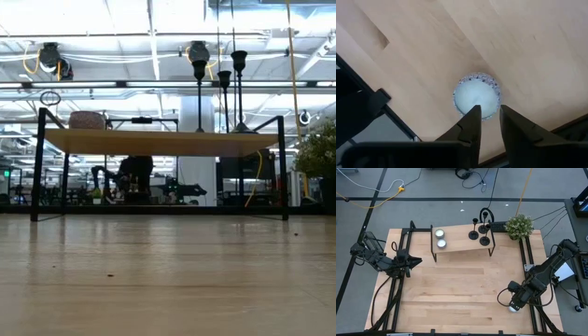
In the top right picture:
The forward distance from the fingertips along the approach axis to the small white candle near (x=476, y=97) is 2.9 inches.
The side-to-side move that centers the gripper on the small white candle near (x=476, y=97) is 0.3 inches left.
